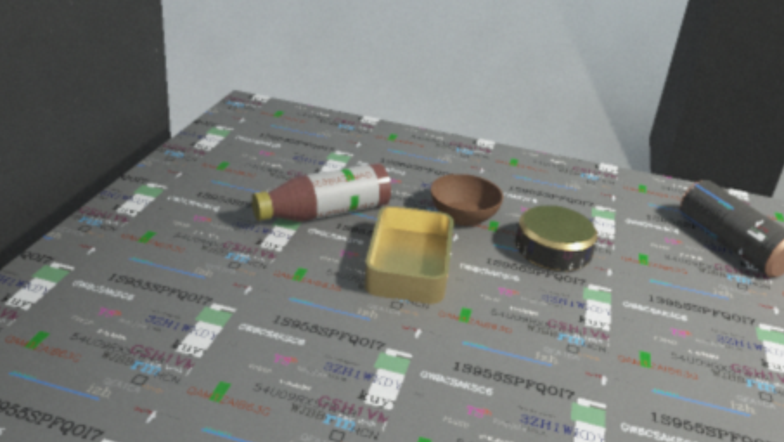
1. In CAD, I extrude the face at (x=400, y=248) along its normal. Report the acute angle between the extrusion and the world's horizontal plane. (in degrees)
90°.
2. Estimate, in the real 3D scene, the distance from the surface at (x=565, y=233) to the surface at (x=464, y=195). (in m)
0.147 m.
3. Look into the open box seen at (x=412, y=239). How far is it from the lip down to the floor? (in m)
0.026 m.
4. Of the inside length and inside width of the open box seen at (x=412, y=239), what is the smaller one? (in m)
0.072 m.
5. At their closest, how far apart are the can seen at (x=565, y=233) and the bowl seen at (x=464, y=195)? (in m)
0.028 m.
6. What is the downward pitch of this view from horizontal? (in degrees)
32°.
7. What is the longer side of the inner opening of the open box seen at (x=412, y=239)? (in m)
0.114 m.
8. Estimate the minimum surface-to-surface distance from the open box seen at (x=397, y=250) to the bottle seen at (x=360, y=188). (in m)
0.029 m.
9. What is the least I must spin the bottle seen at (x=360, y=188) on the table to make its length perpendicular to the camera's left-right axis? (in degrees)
59°.
